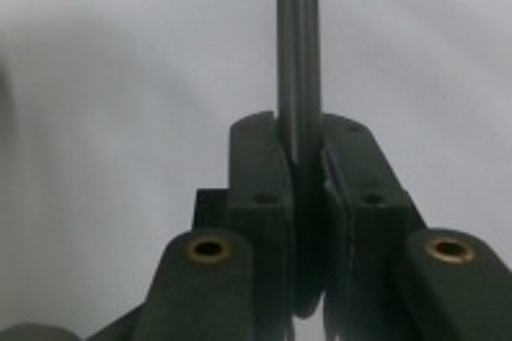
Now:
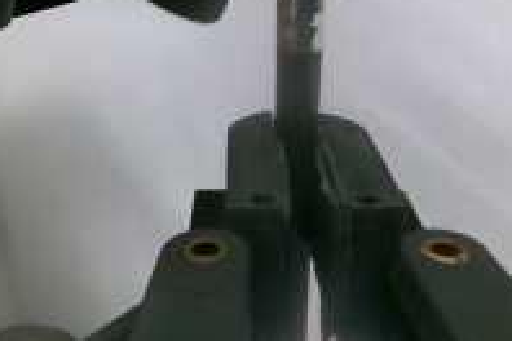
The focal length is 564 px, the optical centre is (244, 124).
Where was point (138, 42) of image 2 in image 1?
out of view
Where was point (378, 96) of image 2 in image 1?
[409, 9]
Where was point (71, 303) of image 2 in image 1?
[97, 196]
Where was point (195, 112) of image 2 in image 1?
[222, 22]
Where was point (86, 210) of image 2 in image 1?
[113, 113]
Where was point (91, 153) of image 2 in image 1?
[119, 60]
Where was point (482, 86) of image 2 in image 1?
out of view
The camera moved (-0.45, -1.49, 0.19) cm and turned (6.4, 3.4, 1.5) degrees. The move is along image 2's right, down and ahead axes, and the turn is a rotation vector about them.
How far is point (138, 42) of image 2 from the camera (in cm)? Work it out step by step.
In image 1: out of view, so can't triangulate
Depth by eye ≈ 40.9 cm
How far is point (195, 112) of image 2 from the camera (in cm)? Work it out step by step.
In image 1: (222, 22)
Lens distortion: small
Corrected for the turn = (222, 22) rotated by (-6.4, -3.4, -1.5) degrees = (187, 87)
Parallax in y = 87 − 112 = -25 px
Pixels from centre = 87 − 124 = -37 px
Depth = (focal length × move down − pixels from centre × move ahead) / parallax = (564 × (-1.49) − (-37) × 0.19) / (-25) = (-840.36 − (-7.03)) / (-25) = -833.33 / (-25) = 33.3 cm
